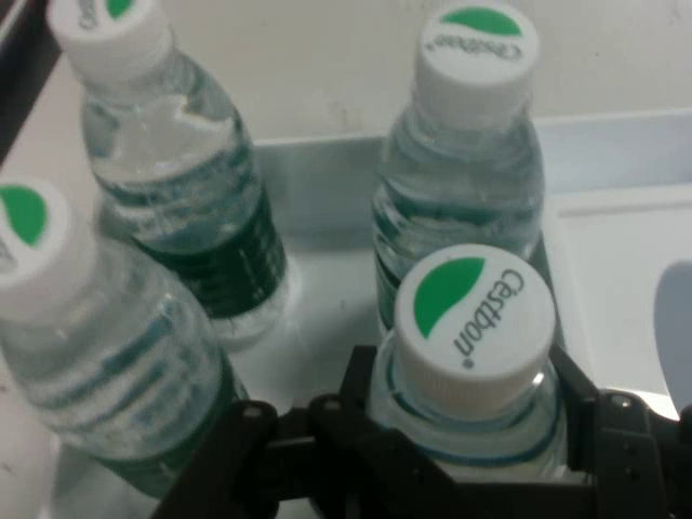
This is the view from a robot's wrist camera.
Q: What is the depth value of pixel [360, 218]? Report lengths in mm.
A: I'd estimate 356 mm.
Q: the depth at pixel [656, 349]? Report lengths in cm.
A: Roughly 24.4 cm from the viewpoint.
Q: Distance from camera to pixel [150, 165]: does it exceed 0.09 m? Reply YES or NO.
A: YES
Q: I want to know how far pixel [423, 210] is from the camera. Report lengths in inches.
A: Close to 8.2 in.
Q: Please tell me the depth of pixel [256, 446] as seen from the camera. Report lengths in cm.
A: Depth: 12.3 cm.
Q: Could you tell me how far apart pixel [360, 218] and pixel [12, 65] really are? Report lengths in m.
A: Close to 0.409 m.
